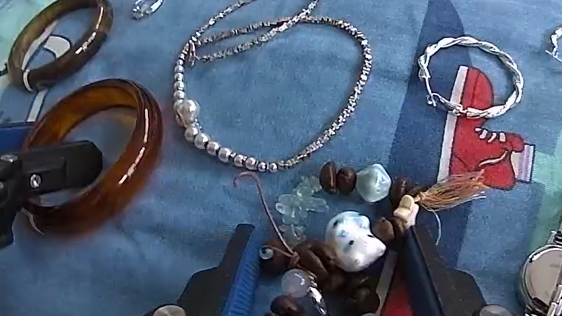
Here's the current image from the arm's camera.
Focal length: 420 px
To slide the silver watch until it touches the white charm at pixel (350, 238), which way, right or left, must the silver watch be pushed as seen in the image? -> left
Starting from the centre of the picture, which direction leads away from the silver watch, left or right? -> left
